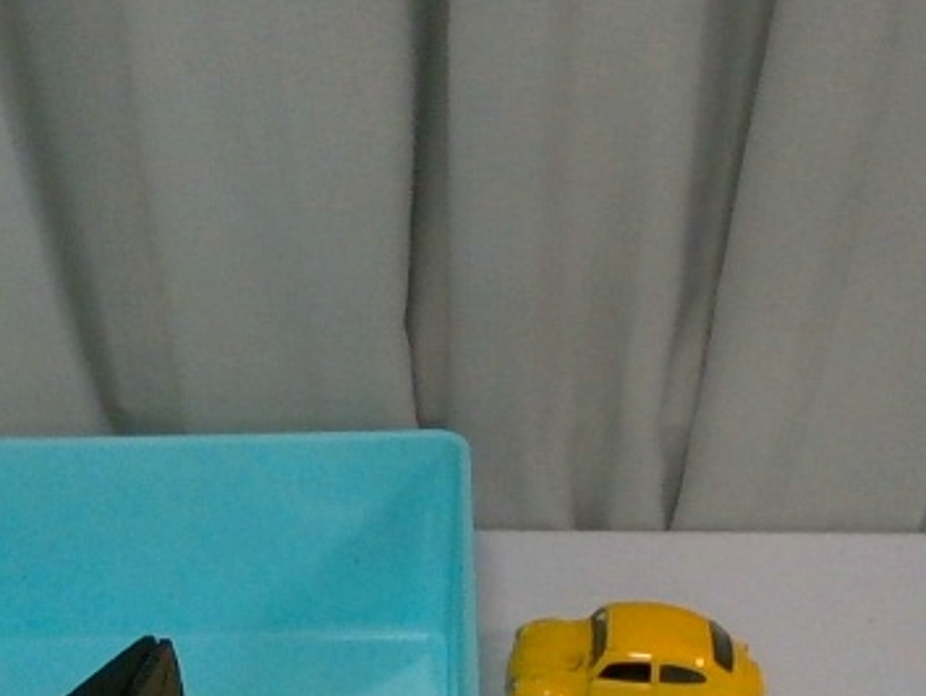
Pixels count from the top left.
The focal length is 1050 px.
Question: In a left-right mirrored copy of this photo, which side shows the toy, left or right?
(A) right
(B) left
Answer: B

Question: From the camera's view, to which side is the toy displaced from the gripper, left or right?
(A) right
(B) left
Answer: A

